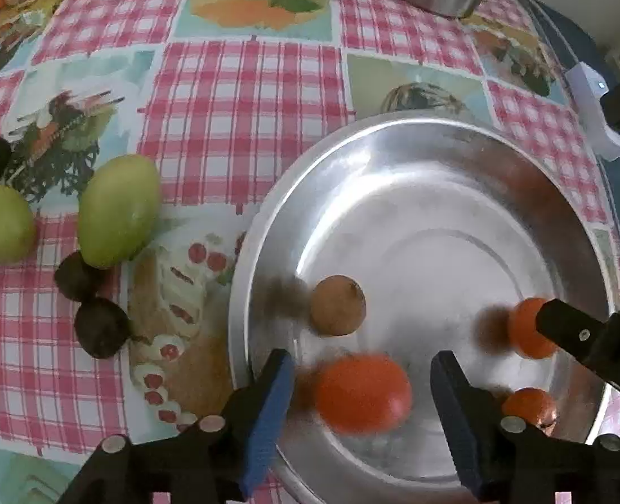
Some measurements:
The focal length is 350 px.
- The point at (416, 204) vs the kiwi near (337, 305): how much deeper into the scene is the first?
- Roughly 4.3 centimetres
- Looking at this photo, what's the depth of the point at (439, 2)?
- Roughly 24.7 centimetres
- Estimate the true distance between the kiwi near (337, 305) and the bowl near (295, 184).
- Roughly 5.5 centimetres
- Where along the depth axis is the bowl near (295, 184), counting from the camera?
- Roughly 14.8 centimetres
- Assess if the point at (492, 439) is at a larger distance from the camera than the point at (280, 246). Return a boolean.
- False
- From this vantage point, how far off is the point at (485, 62)?
- Roughly 24.7 centimetres
- Need to know the nearer one: the point at (180, 301) or the point at (494, 233).
- The point at (180, 301)
